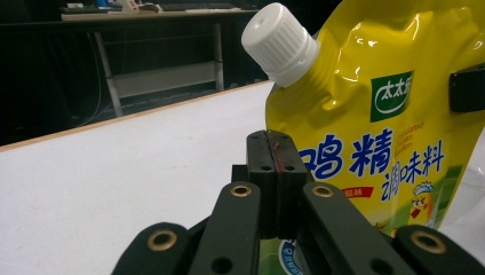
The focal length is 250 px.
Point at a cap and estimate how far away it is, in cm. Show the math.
Position in the image: (280, 42)
Endpoints: (259, 64), (300, 24)
Apparent size = sqrt((300 - 259)**2 + (64 - 24)**2) = 57 px
True size ~ 2.1 cm
Distance = focal length * true size / apparent size = 250 * 2.1 / 57 = 9.2 cm
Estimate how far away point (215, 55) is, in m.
1.707
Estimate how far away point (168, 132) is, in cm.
40.0
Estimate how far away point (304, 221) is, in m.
0.071
